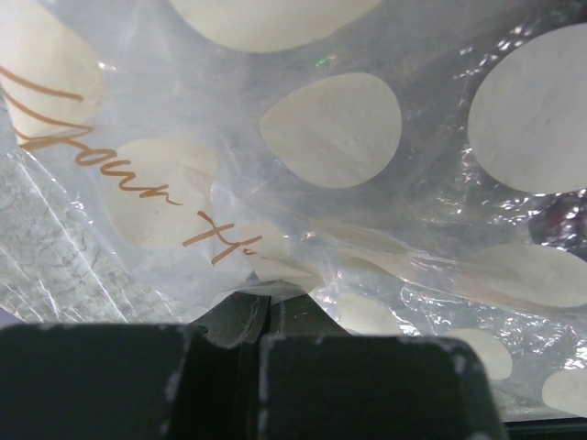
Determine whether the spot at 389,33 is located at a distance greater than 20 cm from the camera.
No

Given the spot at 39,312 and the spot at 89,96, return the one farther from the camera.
spot at 39,312

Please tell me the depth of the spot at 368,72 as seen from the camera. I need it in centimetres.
12.0

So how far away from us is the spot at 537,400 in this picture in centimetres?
23.7

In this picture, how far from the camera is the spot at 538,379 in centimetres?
22.1

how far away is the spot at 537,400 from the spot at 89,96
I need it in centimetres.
31.2

